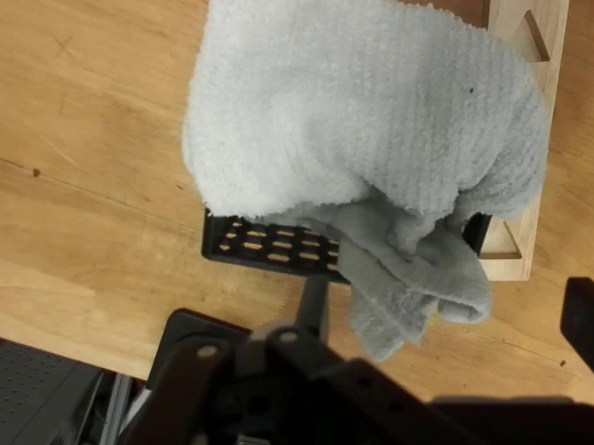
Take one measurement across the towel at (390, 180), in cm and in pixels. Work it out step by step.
Real span ≈ 14.8 cm
Endpoints: (182, 132), (518, 210)
Span in pixels = √((518 - 182)² + (210 - 132)²) = 345 px
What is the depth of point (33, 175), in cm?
33.6
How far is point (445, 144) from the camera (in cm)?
18.3
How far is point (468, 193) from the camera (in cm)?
20.8
